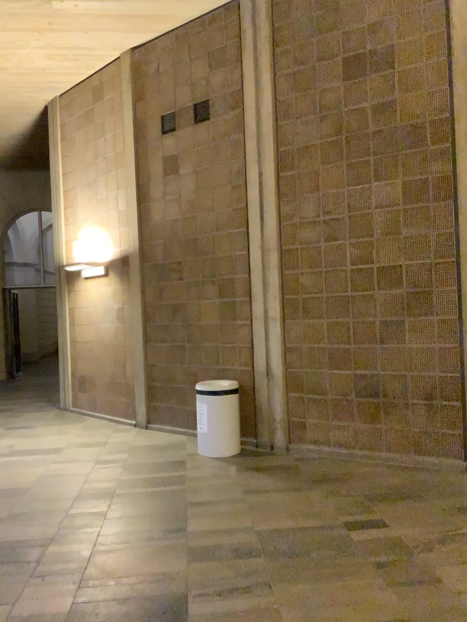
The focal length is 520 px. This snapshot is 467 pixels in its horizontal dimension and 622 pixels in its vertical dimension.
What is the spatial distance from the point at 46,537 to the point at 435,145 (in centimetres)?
437

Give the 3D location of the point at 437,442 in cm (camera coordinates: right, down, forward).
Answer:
(183, 123, 463)

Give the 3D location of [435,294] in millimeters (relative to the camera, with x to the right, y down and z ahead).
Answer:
(1798, -90, 4602)

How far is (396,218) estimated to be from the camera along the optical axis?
15.6 feet

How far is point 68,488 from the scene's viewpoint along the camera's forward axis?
14.3ft

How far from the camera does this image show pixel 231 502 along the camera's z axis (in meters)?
3.93

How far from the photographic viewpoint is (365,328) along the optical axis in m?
4.95

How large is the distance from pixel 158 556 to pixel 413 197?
3596 mm

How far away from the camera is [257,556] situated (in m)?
3.09

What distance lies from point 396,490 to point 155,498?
6.20 ft

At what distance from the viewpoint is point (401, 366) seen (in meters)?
4.78

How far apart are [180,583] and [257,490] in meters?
1.41

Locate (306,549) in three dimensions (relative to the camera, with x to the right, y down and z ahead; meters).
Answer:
(0.45, 1.49, 3.16)

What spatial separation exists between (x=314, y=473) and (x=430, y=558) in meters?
1.63

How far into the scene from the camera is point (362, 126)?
4.95 metres

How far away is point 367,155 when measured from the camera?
193 inches

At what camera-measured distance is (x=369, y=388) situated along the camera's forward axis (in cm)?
493
